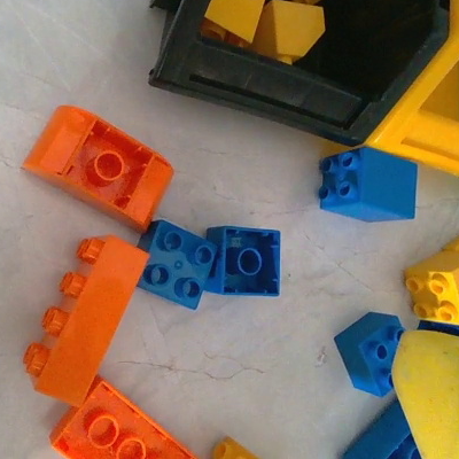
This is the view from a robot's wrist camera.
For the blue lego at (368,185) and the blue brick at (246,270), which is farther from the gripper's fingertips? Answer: The blue lego.
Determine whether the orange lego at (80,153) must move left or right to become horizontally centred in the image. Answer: Right.
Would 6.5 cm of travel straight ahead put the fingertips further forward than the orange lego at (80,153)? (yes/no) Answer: No.
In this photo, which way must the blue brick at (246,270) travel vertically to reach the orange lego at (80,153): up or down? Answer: Up.
